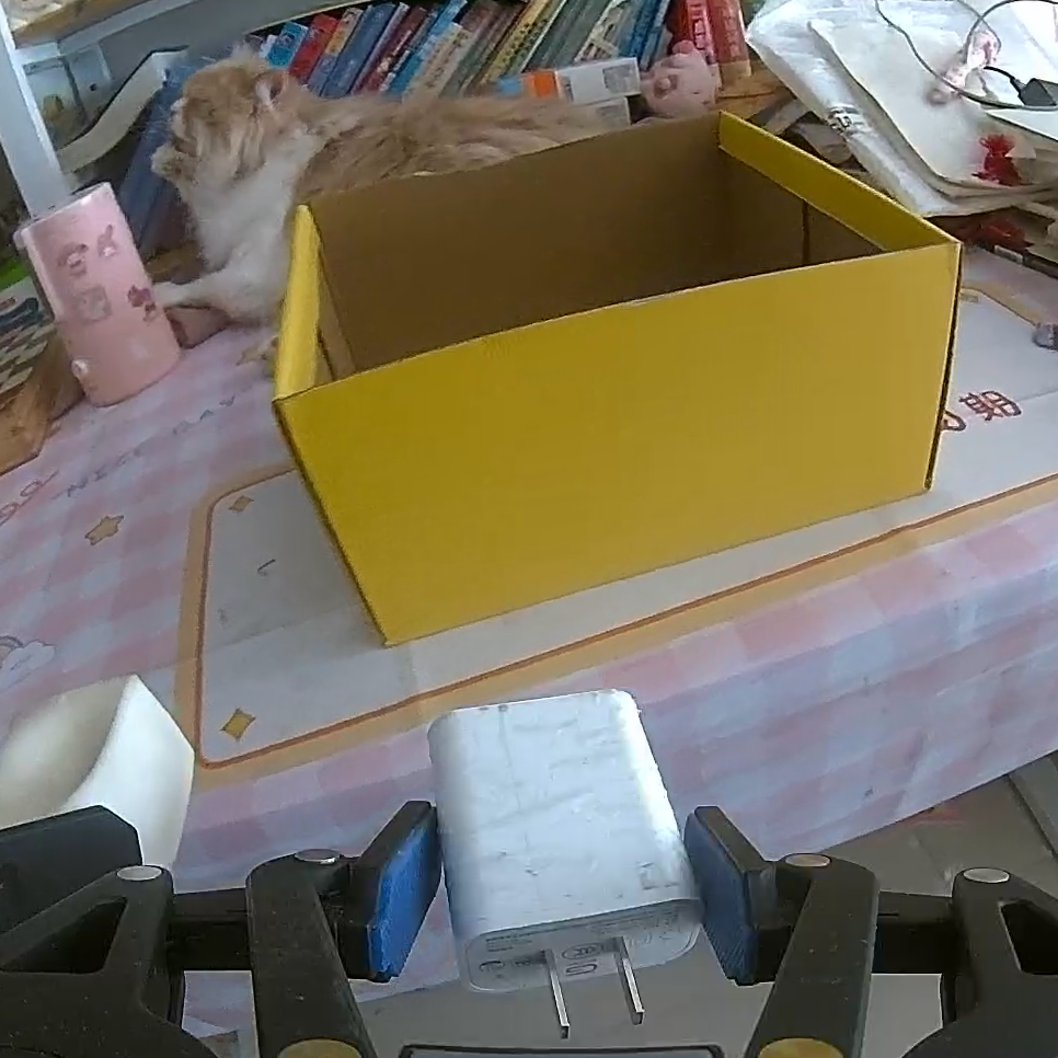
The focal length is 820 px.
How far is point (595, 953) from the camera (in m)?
0.118
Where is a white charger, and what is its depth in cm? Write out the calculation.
Pixel: (562, 828)
Edges: (443, 878), (683, 844)
Size in the image = sqrt((683 - 443)^2 + (878 - 844)^2) = 242 px
Real size: about 3.7 cm
Distance = focal length * real size / size in the image = 820 * 3.7 / 242 = 12.5 cm
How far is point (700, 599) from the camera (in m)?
0.303
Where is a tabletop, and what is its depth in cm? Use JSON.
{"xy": [39, 553], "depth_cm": 42.0}
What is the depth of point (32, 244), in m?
0.447
